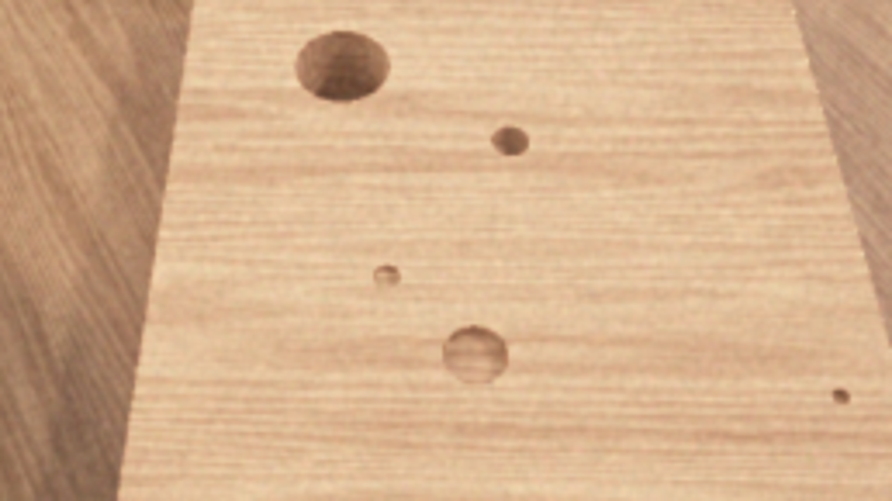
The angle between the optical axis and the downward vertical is 33°.
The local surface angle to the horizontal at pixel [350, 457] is 0°.
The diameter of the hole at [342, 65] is 3.0cm.
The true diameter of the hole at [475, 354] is 1.7cm.
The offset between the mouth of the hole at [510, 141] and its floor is 0.8cm.
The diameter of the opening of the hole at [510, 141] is 1.1cm.
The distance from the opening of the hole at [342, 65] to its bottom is 2.9cm.
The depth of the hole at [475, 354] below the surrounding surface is 0.5cm.
